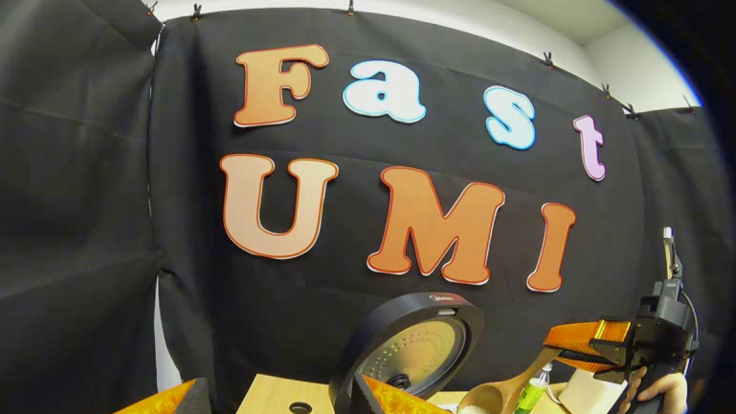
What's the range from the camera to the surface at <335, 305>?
80.9 centimetres
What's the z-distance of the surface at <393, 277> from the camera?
81.2 centimetres
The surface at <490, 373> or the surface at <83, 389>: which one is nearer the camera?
the surface at <83, 389>
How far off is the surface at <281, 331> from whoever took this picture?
82.0 centimetres
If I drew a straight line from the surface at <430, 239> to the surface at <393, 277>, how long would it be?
15.3 centimetres
